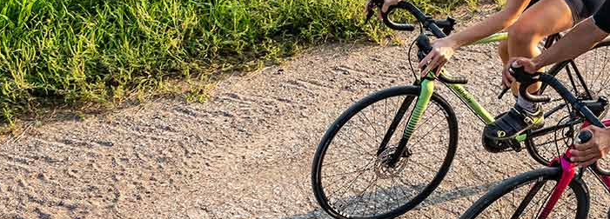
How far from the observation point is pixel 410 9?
510 cm

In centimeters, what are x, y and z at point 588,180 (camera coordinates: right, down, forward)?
(167, 42, 609)

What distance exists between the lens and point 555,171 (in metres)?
4.58

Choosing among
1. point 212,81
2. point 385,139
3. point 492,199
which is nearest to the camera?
point 492,199

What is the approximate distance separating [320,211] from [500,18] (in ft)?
4.72

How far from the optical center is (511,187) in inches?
178

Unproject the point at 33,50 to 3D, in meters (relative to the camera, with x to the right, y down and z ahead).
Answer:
(-1.77, -0.38, 6.52)

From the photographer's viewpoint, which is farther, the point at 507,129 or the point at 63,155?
the point at 63,155

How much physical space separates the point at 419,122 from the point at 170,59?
1.84 metres

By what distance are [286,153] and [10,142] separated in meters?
1.69

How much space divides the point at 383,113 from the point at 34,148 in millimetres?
2178

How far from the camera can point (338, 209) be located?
18.3ft

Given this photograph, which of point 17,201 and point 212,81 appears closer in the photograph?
point 17,201

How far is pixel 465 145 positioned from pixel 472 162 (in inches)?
6.9

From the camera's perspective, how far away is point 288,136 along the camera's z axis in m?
6.24

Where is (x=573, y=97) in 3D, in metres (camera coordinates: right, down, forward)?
(1.17, -0.05, 4.51)

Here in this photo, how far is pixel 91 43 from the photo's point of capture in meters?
6.63

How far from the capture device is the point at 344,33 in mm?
7237

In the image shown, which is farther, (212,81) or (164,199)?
(212,81)

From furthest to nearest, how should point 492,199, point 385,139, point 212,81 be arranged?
point 212,81 → point 385,139 → point 492,199

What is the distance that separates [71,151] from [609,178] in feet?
10.1

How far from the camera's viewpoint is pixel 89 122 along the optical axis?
6.32m

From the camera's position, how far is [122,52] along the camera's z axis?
6.74m
